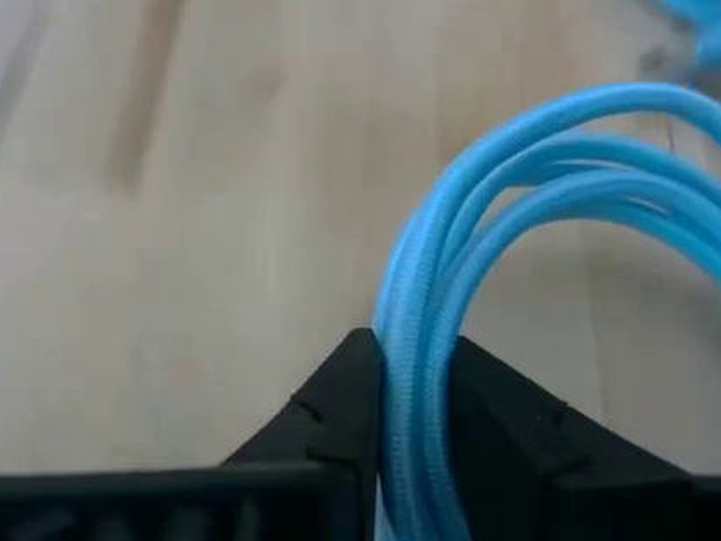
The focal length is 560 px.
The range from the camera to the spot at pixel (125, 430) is 0.13 metres.
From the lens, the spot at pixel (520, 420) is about 0.07 metres away.
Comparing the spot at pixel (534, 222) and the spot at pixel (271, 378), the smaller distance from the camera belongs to the spot at pixel (534, 222).
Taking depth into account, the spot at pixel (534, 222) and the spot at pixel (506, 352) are 0.04 metres apart.
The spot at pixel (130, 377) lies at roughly 0.14 metres from the camera.
